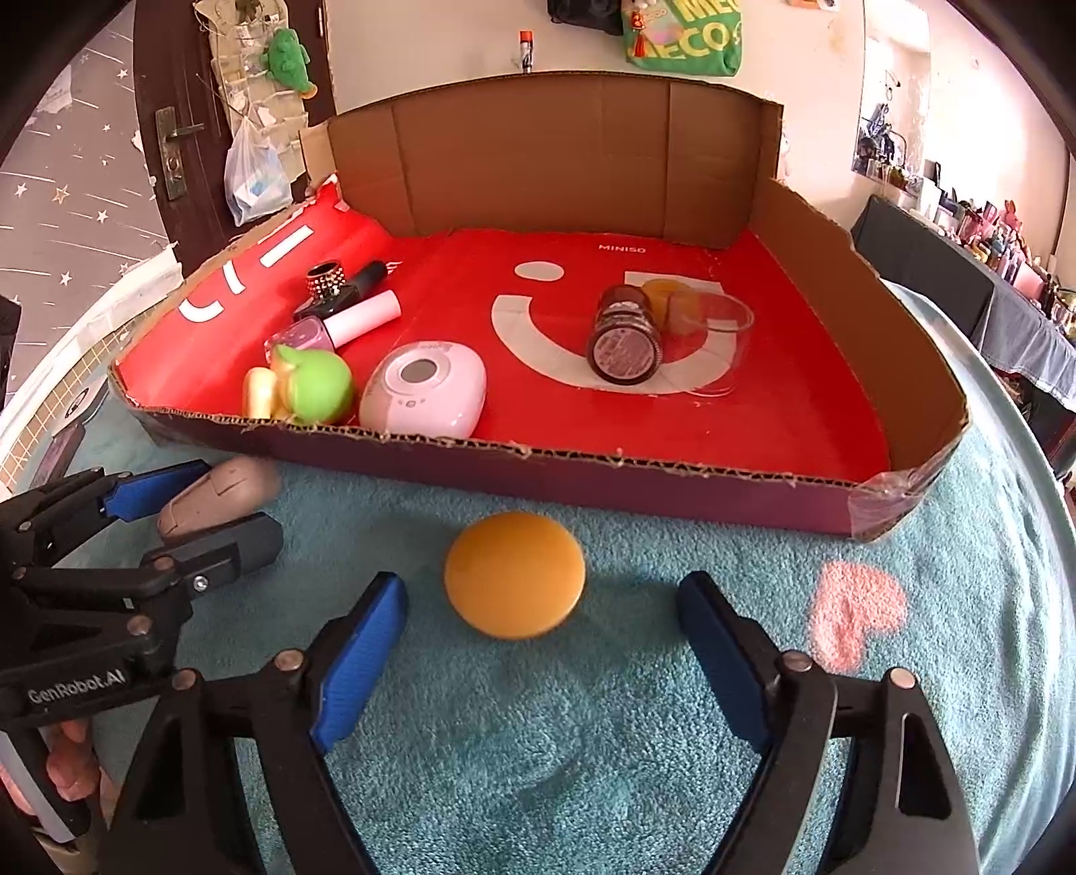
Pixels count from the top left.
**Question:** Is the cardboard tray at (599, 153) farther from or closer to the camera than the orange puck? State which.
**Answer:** farther

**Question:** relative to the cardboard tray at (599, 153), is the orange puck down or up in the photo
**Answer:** down

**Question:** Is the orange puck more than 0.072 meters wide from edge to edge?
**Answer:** no

